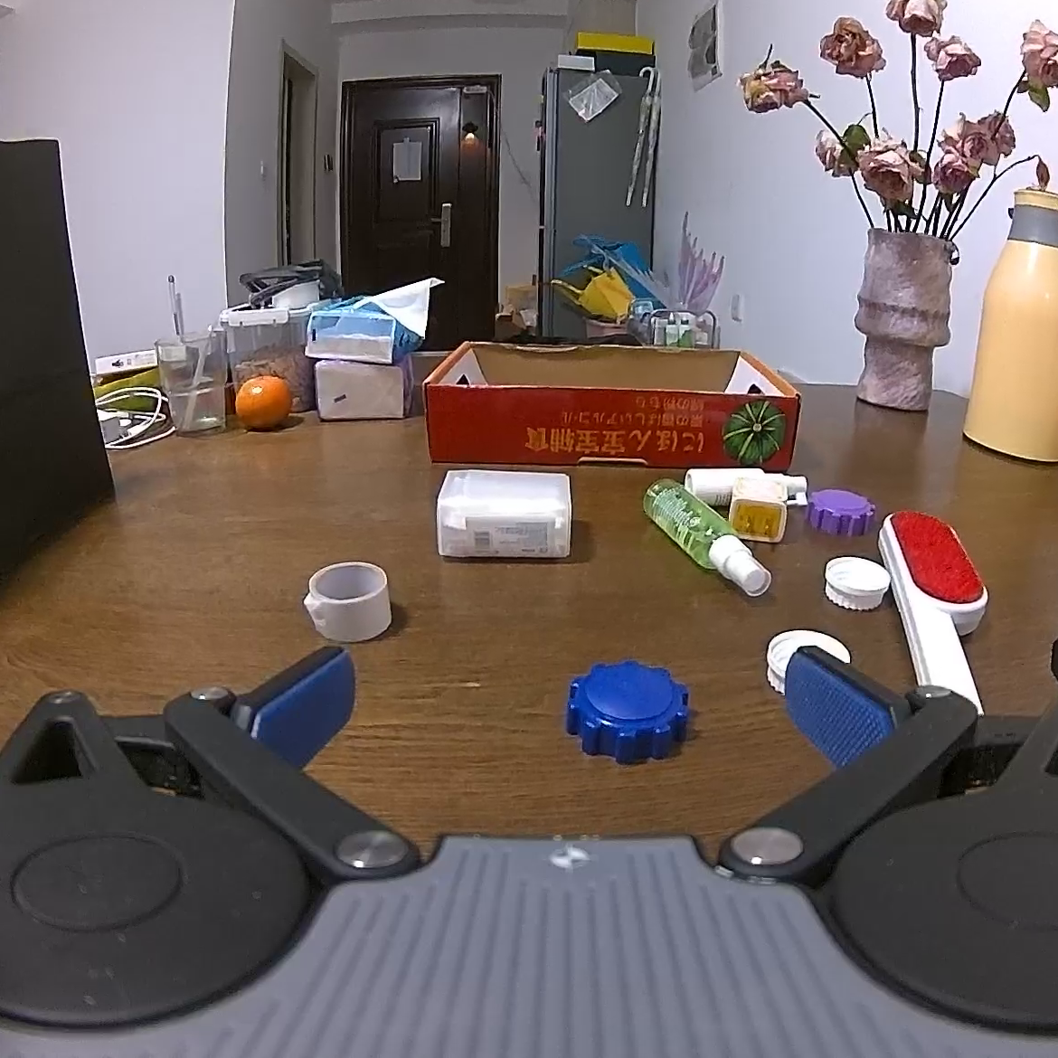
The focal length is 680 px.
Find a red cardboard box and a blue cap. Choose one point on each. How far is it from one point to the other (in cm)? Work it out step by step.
Red cardboard box: at (496, 402), depth ≈ 56.9 cm
Blue cap: at (628, 713), depth ≈ 26.6 cm
Difference across the image ≈ 18.5 cm
Depth difference = 56.9 - 26.6 = 30.3 cm
Straight-line distance = sqrt(difference across the image^2 + depth difference^2) = sqrt(18.5^2 + 30.3^2) = 35.5 cm
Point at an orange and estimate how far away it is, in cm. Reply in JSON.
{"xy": [266, 399], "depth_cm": 66.9}
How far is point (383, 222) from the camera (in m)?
4.55
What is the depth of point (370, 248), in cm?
461.2
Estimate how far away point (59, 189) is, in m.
0.42
